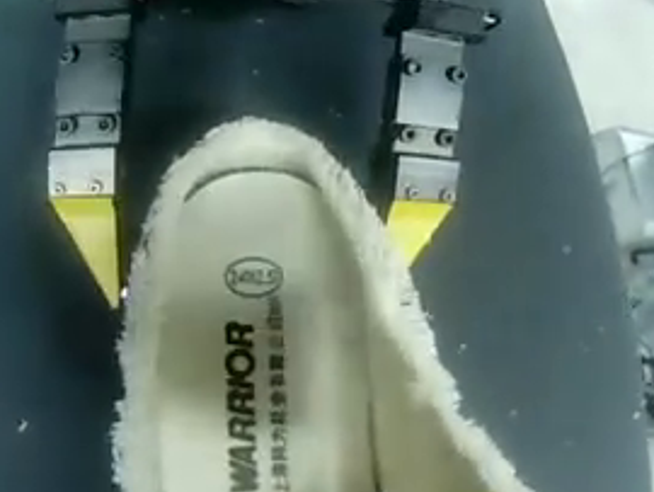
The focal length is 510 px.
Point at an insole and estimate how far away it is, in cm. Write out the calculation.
Location: (260, 364)
Edge pixels: (158, 415), (366, 412)
Size in the image = √((366 − 158)² + (415 − 412)²) = 208 px
Physical size ≈ 6.3 cm
Distance from the camera = focal length × physical size ÷ size in the image = 510 × 6.3 ÷ 208 = 15.4 cm
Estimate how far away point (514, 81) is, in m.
0.225
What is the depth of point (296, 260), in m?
0.150
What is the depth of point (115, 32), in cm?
11.0
